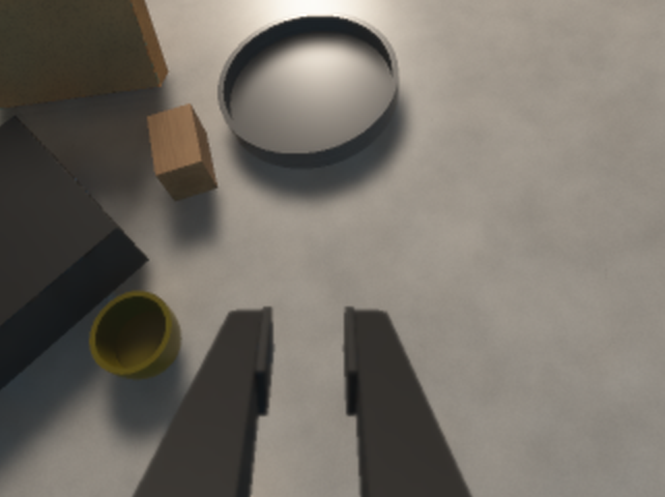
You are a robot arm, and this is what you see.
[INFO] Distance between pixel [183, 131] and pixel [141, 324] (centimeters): 9
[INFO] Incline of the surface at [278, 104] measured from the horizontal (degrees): 0
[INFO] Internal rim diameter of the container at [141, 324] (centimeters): 3
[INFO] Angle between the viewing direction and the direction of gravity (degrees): 26
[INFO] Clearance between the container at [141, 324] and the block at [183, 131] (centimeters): 5
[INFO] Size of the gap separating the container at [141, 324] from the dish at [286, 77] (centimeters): 8
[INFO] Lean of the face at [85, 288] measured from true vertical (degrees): 0
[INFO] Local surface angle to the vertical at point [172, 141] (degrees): 90
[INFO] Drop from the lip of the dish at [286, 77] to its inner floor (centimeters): 1
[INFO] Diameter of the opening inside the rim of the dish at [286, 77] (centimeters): 9
